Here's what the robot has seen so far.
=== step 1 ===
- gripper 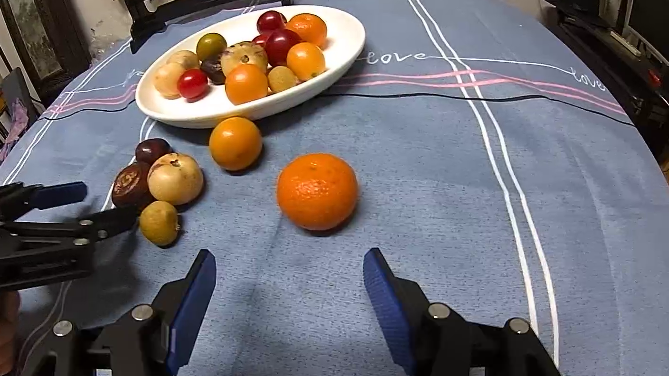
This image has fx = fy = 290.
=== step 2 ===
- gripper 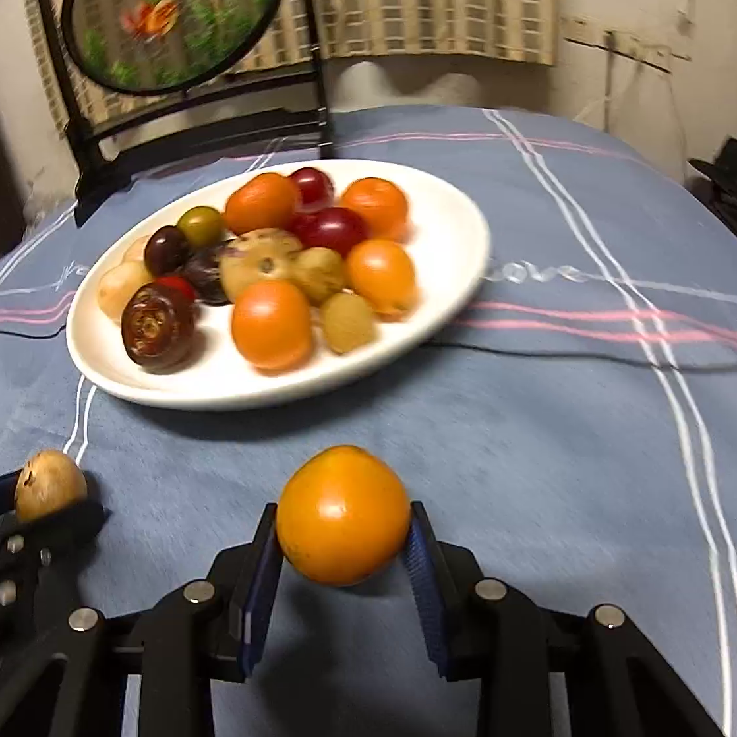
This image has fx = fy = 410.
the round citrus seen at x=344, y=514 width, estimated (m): 0.038
